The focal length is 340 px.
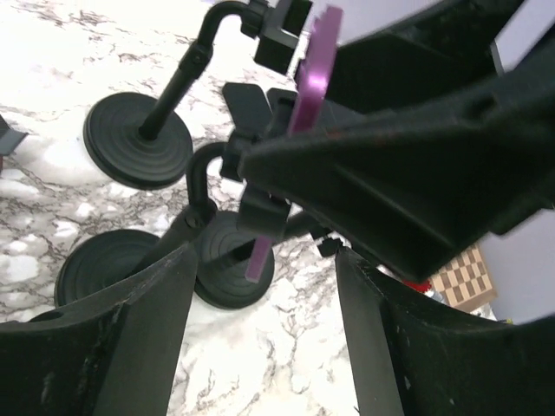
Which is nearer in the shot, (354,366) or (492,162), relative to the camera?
(492,162)

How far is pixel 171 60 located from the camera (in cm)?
43.8

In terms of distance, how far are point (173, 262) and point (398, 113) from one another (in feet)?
0.298

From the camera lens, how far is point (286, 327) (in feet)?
1.326

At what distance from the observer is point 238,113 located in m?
0.474

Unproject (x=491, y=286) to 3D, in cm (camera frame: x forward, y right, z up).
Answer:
(75.6, 47.5, -16.7)

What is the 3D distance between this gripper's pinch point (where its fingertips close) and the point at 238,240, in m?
0.237

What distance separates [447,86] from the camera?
0.529 ft

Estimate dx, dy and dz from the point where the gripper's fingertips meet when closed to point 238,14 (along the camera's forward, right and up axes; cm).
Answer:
(8.5, -2.2, 15.6)

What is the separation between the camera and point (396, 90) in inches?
6.65

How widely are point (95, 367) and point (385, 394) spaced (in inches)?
2.61

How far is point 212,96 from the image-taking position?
0.461m

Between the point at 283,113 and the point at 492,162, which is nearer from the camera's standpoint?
the point at 492,162

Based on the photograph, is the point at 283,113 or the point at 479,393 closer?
the point at 479,393

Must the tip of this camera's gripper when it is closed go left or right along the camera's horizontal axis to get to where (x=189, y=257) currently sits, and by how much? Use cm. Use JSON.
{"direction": "left", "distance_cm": 3.1}

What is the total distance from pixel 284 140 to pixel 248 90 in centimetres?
41.3

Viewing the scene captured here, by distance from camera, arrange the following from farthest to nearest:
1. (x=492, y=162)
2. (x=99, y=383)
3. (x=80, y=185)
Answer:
(x=80, y=185) > (x=492, y=162) > (x=99, y=383)

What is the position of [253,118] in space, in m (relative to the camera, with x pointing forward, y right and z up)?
(0.487, -0.038, 0.135)

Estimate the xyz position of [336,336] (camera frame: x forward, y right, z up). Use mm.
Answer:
(449, 76, -165)

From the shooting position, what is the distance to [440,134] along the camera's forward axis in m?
0.089

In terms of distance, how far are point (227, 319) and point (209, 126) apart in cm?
24.1

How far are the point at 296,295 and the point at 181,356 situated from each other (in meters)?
0.162

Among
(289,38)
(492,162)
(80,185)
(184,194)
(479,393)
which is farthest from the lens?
(184,194)

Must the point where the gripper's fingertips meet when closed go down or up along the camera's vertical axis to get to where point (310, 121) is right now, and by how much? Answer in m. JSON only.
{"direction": "up", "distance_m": 0.049}

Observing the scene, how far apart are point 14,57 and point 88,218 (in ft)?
0.560

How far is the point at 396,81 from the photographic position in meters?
0.166

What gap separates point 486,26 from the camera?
141 millimetres
